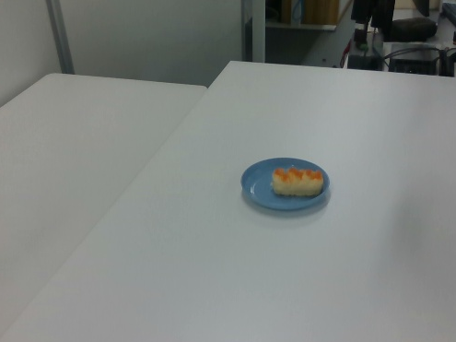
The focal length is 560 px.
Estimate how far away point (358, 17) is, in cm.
100.2
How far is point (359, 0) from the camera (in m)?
0.990
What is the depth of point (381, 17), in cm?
109.4
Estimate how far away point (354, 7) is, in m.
0.998
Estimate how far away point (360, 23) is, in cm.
102.1
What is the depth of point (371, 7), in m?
1.011
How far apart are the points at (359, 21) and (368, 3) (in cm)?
3.4
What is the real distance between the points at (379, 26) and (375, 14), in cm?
2.4
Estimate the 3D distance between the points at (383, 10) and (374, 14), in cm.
1.9
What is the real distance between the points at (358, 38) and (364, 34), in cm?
1.2
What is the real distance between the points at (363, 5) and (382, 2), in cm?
10.9
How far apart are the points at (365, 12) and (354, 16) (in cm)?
2.1
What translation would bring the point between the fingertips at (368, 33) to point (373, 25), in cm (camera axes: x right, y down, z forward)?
2.0, -2.6, 2.9
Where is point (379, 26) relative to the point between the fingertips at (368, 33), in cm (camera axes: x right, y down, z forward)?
2.9, -2.2, 2.4
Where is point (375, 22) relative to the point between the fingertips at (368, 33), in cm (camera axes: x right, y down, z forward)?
2.2, -2.9, 2.4
